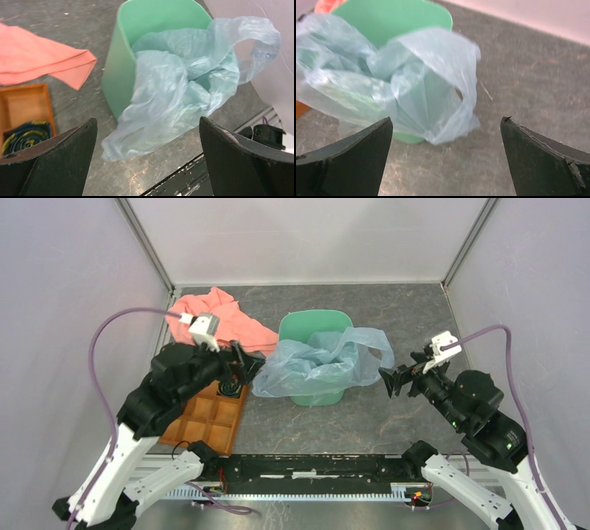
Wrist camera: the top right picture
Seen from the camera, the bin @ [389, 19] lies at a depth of 39.2 cm.
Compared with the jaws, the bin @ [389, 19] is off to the left.
